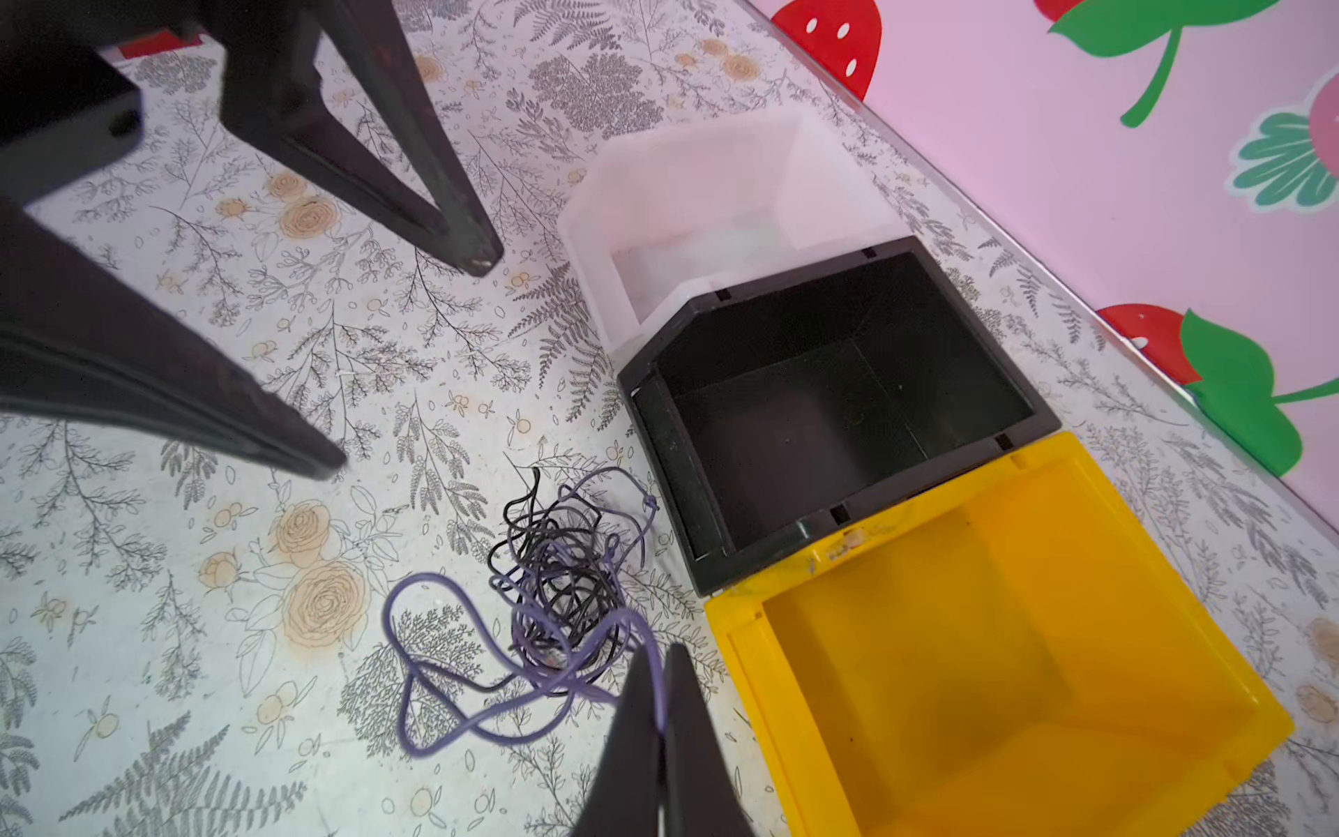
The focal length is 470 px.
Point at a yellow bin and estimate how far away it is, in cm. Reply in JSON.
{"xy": [987, 672], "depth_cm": 24.1}
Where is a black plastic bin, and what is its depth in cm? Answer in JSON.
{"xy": [825, 388], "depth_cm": 30.8}
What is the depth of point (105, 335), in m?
0.06
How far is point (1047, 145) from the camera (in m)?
0.37
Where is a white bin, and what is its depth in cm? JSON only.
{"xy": [722, 201], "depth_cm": 34.7}
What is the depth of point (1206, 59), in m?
0.29
